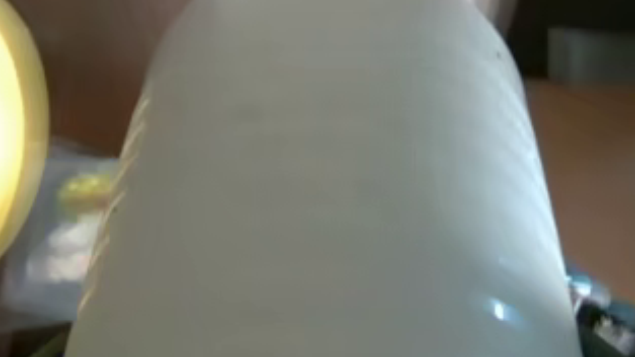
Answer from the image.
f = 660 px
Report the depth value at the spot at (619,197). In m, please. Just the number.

1.026

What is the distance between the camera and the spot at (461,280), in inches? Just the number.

3.1

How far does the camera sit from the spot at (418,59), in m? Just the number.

0.096

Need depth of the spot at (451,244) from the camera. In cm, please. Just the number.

8.0

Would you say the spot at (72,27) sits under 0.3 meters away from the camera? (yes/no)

no

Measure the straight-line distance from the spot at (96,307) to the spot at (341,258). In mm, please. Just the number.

33

